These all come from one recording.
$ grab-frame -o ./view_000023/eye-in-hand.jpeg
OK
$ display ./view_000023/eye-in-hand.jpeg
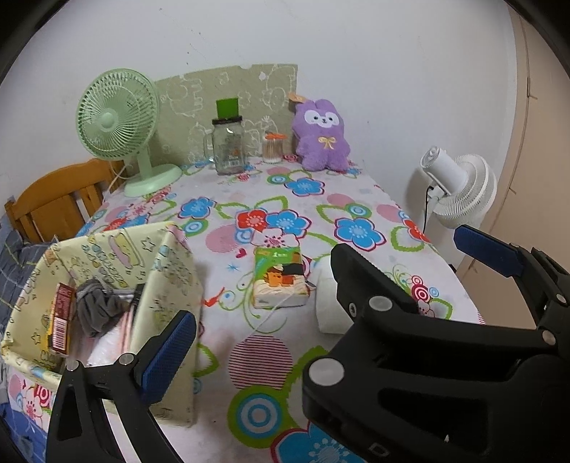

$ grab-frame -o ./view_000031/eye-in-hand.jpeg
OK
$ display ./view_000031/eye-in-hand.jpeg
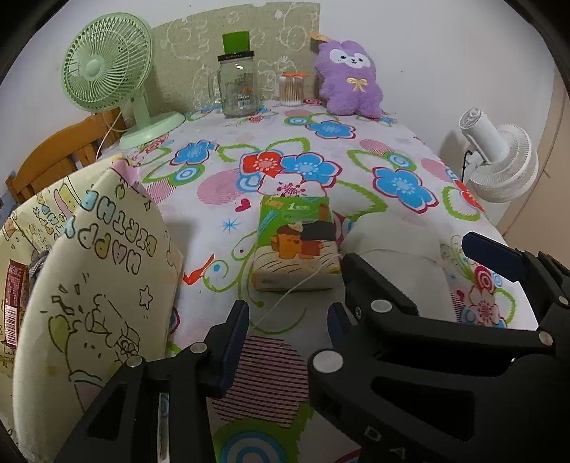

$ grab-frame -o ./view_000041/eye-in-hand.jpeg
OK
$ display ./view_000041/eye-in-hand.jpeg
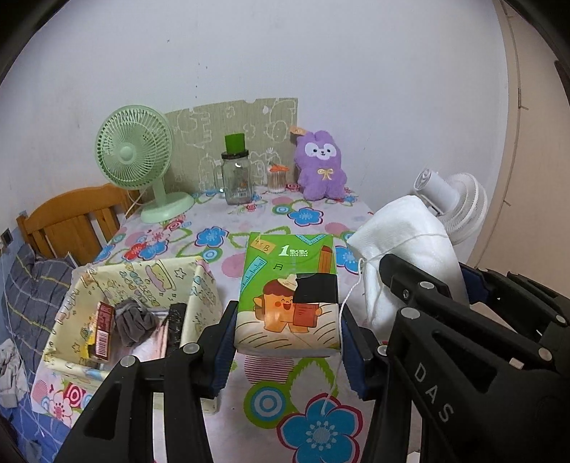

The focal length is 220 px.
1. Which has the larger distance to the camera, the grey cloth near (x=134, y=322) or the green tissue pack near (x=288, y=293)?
The grey cloth.
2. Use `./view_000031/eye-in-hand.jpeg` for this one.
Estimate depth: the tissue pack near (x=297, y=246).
Roughly 5.4 inches.
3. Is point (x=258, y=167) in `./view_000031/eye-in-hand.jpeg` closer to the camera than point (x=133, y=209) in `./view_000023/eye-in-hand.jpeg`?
Yes.
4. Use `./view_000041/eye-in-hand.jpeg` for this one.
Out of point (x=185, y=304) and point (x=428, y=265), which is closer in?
Point (x=428, y=265).
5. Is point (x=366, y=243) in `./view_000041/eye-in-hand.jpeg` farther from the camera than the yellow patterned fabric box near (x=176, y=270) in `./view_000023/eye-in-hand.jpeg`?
No.
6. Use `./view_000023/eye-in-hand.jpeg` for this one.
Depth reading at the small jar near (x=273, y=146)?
Roughly 21.6 inches.
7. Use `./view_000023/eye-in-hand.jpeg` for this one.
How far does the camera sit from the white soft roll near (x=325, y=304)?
Roughly 7.8 inches.
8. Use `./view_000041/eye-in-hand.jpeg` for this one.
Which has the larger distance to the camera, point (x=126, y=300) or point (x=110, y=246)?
Point (x=110, y=246).
